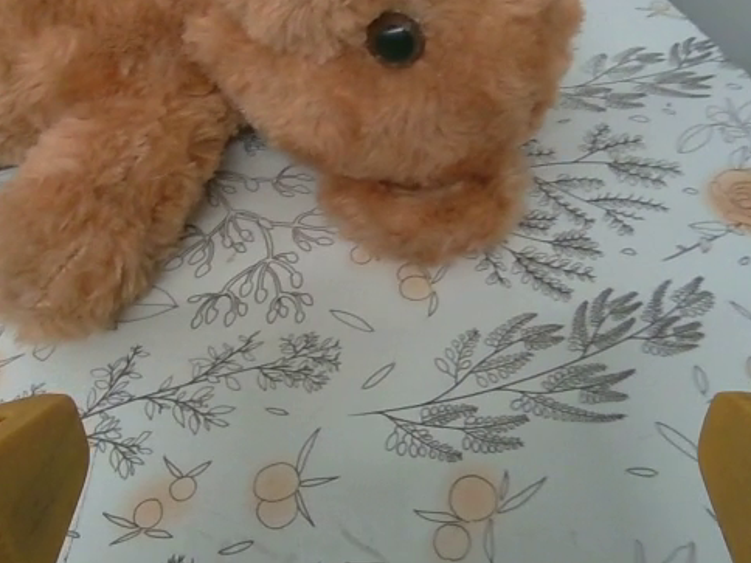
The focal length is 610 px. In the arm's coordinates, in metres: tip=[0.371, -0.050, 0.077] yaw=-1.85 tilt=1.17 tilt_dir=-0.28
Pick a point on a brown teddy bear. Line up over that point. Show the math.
Brown teddy bear: pixel (359, 36)
Spot straight below the gripper: (395, 528)
Offset right in the image ~ -0.008 m
Offset up in the image ~ 0.099 m
Image right, in the arm's axes = (cos(yaw), sin(yaw)) = (cos(-1.85), sin(-1.85)) = (-0.276, -0.961)
Image up, in the arm's axes = (-sin(yaw), cos(yaw)) = (0.961, -0.276)
Move = offset right * image right + offset up * image up = -0.008 * (-0.276, -0.961) + 0.099 * (0.961, -0.276) = (0.097, -0.020) m
Target = tip + move = (0.371, -0.050) + (0.097, -0.020) = (0.468, -0.070) m
Distance to move = sqrt(0.097**2 + (-0.020)**2) = 0.099 m
Lined up to begin with (within 0.02 m)? 0.099 >= 0.02, so no
